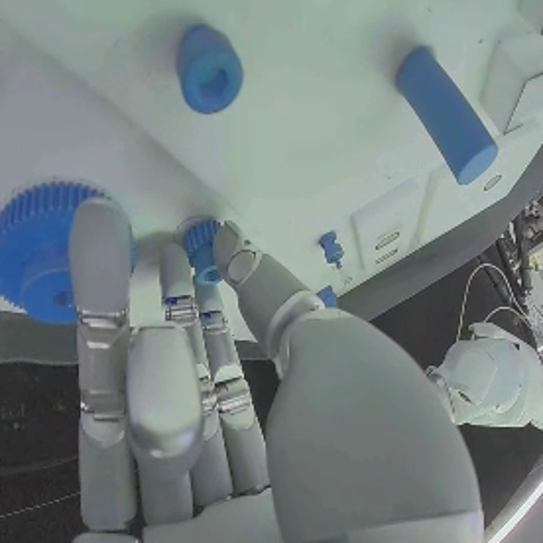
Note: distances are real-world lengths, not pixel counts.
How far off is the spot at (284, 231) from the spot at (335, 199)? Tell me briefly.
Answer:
Around 3 centimetres.
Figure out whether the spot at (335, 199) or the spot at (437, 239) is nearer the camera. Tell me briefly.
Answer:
That's the spot at (335, 199).
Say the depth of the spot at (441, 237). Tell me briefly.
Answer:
The spot at (441, 237) sits about 31 centimetres away.
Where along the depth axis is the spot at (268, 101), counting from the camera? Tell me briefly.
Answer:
It's about 8 centimetres away.
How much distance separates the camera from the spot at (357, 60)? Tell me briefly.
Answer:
Roughly 7 centimetres.
